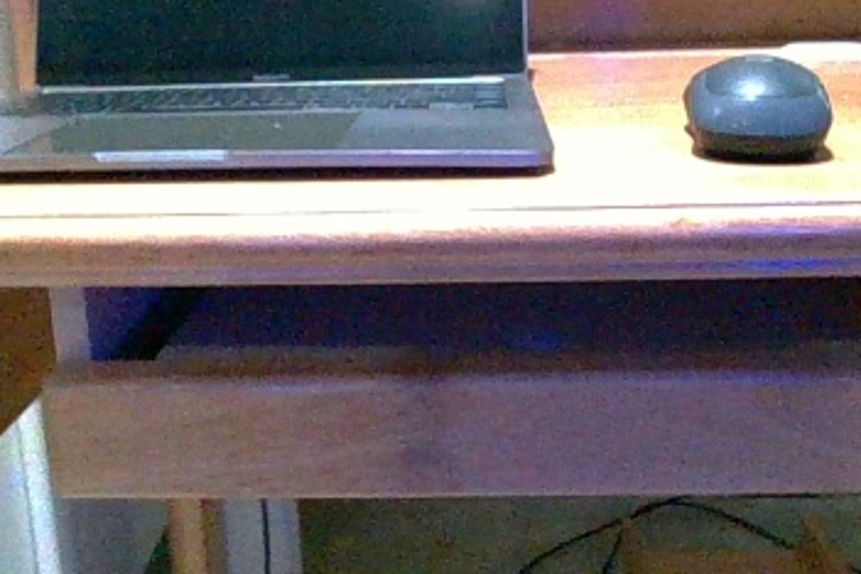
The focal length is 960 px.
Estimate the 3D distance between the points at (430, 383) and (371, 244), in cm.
5.8
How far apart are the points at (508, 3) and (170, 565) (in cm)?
67.5
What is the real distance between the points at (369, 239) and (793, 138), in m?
0.191
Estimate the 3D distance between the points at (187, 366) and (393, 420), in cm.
8.3
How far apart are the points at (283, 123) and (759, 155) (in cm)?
23.1
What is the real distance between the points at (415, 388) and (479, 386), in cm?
2.8
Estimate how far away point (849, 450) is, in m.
0.345
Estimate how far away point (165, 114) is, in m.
0.524
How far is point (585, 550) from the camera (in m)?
1.287
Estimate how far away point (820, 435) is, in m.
0.336
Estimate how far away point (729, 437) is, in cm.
34.5
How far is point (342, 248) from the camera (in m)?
0.339
